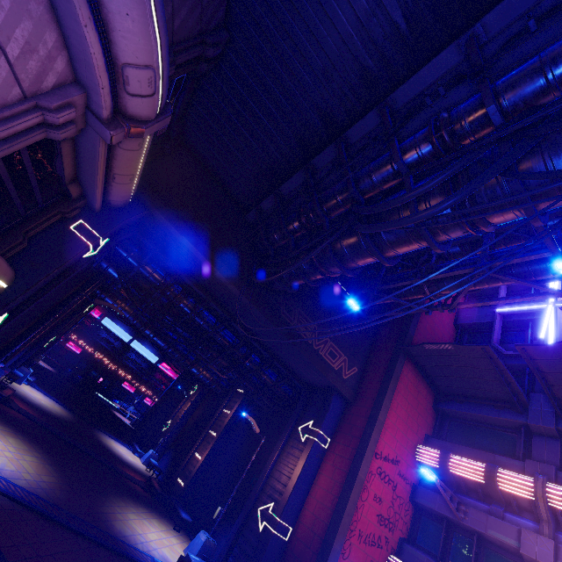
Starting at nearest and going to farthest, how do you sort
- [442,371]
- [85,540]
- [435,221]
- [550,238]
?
[435,221] → [550,238] → [85,540] → [442,371]

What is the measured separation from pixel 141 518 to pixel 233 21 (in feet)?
65.1

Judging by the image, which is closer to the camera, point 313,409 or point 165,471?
point 313,409

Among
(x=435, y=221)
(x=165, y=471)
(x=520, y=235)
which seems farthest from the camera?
(x=165, y=471)

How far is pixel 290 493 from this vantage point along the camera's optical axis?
40.1ft

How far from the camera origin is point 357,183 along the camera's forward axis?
8.14m

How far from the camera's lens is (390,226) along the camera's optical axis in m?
6.27

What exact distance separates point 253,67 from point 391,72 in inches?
164

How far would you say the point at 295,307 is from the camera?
14031 mm

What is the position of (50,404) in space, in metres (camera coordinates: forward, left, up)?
(20.47, 16.79, -8.99)

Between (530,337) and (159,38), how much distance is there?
1996 centimetres

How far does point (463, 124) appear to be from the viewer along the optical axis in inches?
231

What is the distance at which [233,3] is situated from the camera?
7.66 meters

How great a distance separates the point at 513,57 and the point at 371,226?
407cm

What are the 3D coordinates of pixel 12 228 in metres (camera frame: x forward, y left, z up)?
(8.34, 7.97, 1.55)

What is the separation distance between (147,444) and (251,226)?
28051mm

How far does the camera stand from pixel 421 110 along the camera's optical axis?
6801mm

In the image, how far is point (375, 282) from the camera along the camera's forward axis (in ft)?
49.6

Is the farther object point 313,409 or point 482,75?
point 313,409

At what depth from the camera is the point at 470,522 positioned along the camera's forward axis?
444 inches

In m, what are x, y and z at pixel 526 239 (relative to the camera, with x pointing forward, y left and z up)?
(11.53, -10.07, 1.71)

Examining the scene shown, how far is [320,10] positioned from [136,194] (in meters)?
8.34
